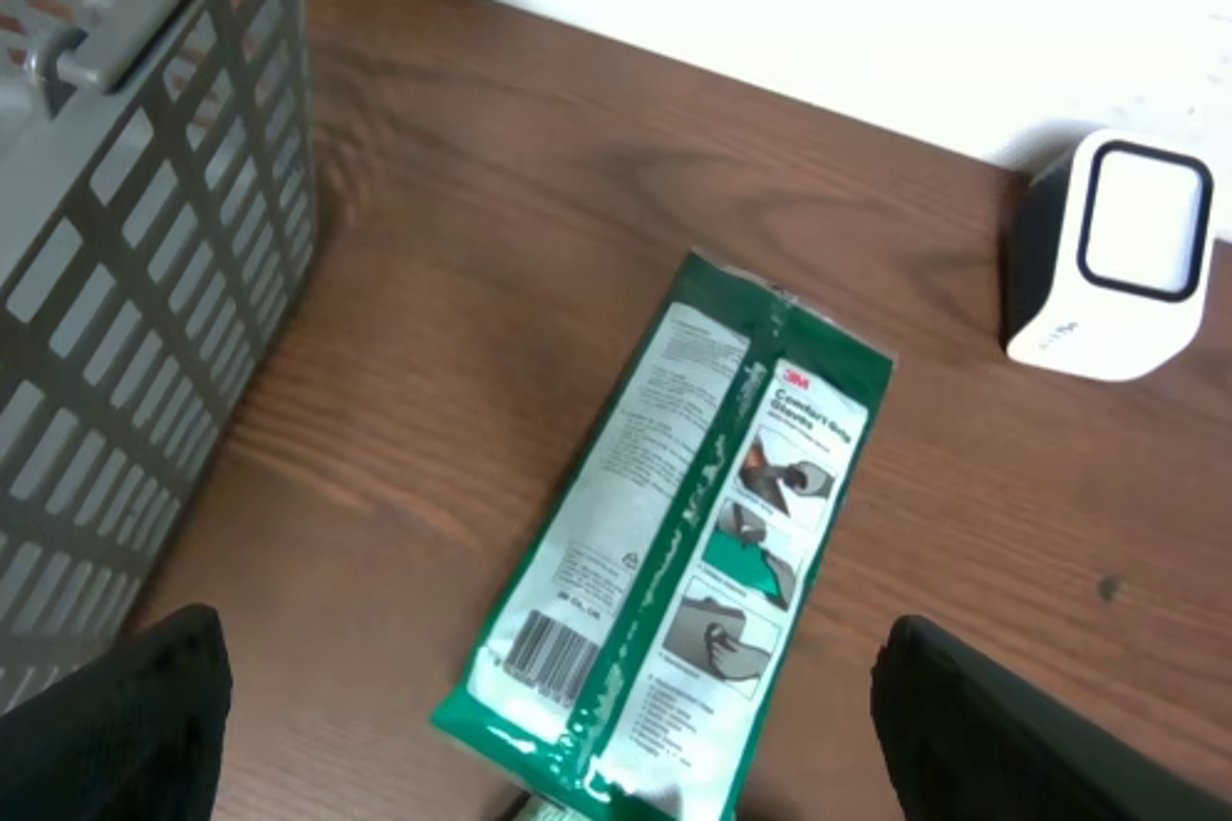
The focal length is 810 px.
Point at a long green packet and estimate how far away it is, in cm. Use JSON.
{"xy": [611, 695], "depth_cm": 36.1}
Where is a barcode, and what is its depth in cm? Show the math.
Position in the image: (549, 661)
Endpoints: (517, 640), (585, 676)
Span in pixels = √((585 − 517)² + (676 − 640)²) = 77 px
True span ≈ 3.5 cm
Distance = focal length × true span / span in pixels = 810 × 3.5 / 77 = 36.8 cm
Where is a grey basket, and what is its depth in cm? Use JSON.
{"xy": [21, 412], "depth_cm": 20.1}
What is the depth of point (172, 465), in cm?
32.7
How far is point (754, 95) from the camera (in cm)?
54.0
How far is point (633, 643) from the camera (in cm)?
37.3
